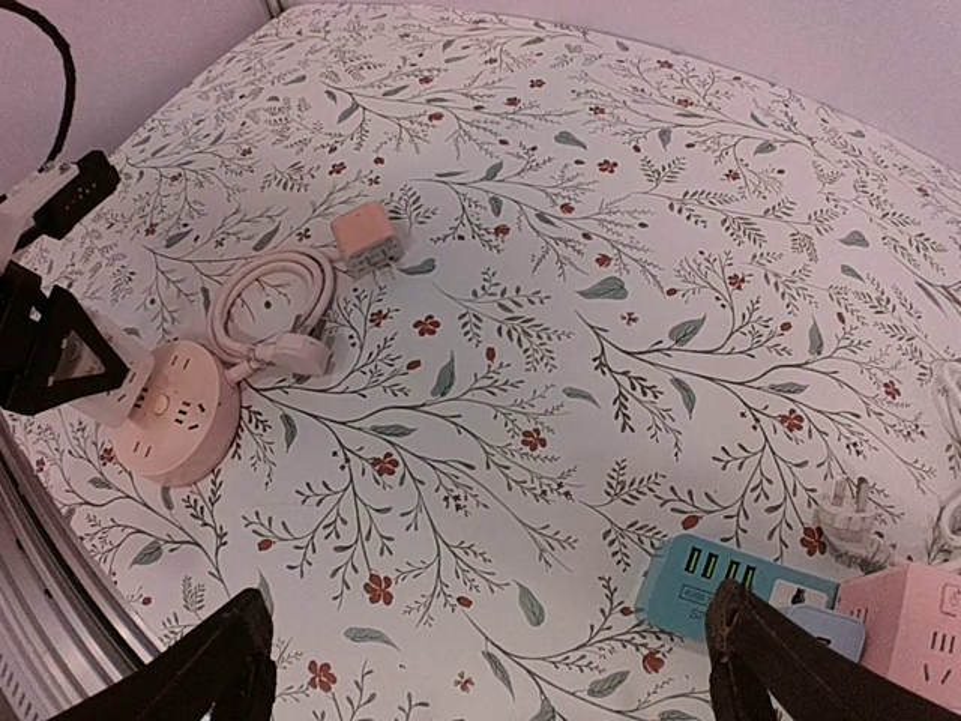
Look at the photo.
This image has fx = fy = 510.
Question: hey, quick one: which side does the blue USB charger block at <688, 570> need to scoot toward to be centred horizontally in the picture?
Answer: Left.

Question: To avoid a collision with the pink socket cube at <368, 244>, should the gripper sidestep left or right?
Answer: Right.

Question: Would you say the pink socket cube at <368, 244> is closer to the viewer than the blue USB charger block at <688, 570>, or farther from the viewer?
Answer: Farther.

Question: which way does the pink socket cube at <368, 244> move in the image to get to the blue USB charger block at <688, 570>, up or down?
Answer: Down.

